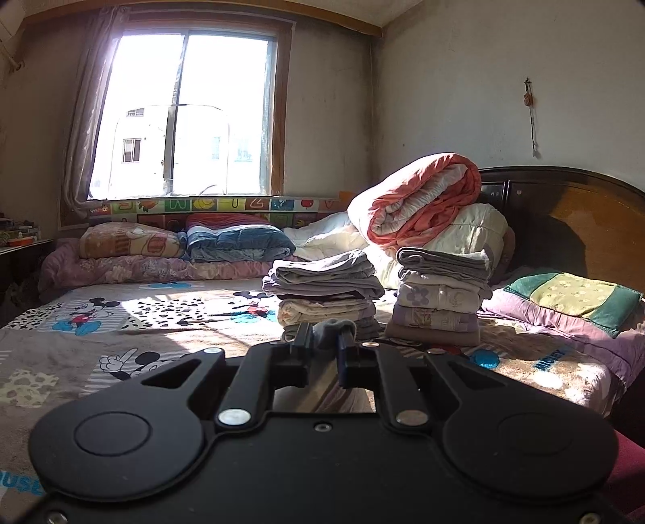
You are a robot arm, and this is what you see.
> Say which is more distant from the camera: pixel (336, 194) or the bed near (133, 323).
pixel (336, 194)
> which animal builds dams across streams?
beaver
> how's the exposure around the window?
blown out, very bright
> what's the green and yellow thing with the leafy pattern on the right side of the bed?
It looks like a pillow or cushion.
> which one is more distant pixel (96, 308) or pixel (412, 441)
pixel (96, 308)
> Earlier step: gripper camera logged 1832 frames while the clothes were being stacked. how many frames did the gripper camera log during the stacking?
It logged 1832 frames.
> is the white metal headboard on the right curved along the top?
The headboard is curved along the top, but it's dark brown and looks like wood, not white metal.
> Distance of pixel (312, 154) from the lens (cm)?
202.9 cm
